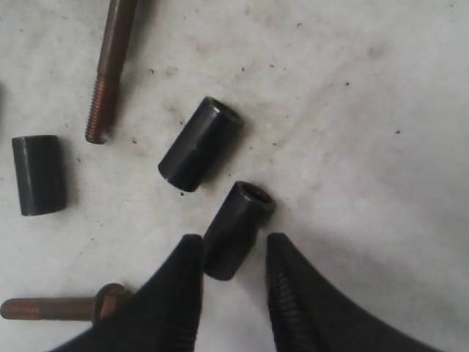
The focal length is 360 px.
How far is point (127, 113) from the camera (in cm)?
15.1
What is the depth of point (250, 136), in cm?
13.6
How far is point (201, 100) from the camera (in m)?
0.141
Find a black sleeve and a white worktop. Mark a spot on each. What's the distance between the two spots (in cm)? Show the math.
Black sleeve: at (238, 229), depth ≈ 12.3 cm
White worktop: at (366, 110), depth ≈ 12.4 cm
Gap in the image plane ≈ 6.0 cm
Depth gap = 12.4 - 12.3 = 0.1 cm
Straight-line distance = √(gap in the image plane² + depth gap²) = √(6.0² + 0.1²) = 6.0 cm
